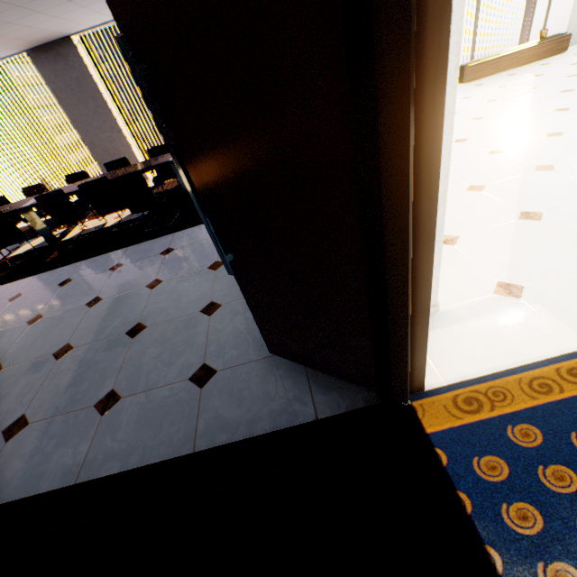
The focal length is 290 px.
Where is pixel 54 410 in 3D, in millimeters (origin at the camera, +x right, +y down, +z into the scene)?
(-1801, 940, 2221)

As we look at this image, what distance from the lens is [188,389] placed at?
2.05m

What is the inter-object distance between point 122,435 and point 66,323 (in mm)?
1930

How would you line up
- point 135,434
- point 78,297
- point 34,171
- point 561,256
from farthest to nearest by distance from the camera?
point 34,171, point 78,297, point 561,256, point 135,434

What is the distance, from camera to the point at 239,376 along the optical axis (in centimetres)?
203

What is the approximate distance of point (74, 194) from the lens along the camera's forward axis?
500cm

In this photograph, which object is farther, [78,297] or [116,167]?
[116,167]

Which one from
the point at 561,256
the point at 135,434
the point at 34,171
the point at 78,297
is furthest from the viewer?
the point at 34,171

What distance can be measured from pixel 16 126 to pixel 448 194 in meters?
78.3

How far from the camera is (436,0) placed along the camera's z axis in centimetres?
63

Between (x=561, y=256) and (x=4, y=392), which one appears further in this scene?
(x=4, y=392)

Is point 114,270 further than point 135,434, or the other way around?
point 114,270

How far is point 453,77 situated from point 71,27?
7607 millimetres

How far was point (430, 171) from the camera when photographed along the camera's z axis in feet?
2.84

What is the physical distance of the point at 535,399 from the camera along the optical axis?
1446 mm

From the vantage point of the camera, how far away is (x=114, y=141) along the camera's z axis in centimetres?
713

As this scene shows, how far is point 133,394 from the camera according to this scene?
2.14 m

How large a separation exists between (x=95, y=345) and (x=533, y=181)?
466cm

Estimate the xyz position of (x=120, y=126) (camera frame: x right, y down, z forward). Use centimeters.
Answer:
(-406, -391, 696)

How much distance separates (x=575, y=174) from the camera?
9.46 feet

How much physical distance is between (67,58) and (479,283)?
8742 mm

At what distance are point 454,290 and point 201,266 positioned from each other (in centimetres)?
258

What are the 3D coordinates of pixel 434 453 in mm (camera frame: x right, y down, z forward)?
(697, 788, 1382)
